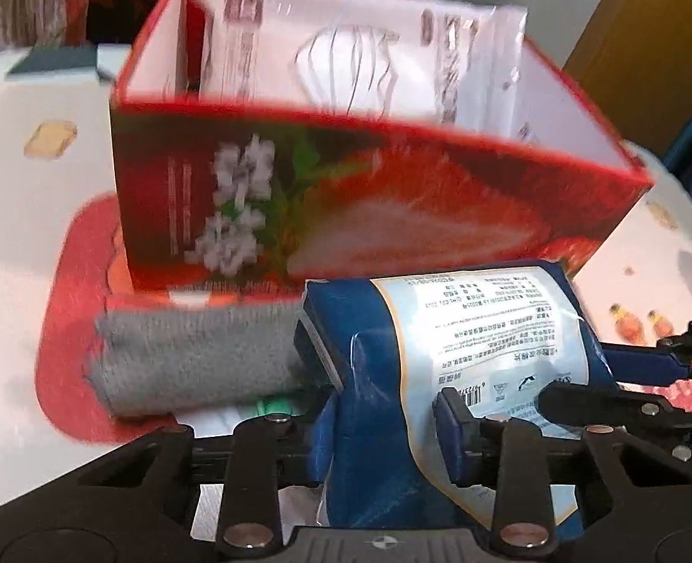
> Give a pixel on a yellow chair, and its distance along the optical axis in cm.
I can't find the yellow chair in this picture.
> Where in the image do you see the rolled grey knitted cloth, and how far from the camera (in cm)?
(193,358), 21.1cm
